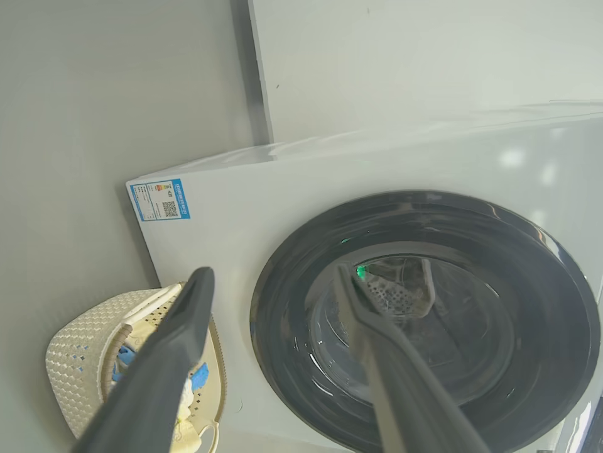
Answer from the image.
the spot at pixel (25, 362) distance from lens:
13.1in
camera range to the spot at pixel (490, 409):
18.3in
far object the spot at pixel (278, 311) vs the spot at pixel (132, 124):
The spot at pixel (132, 124)
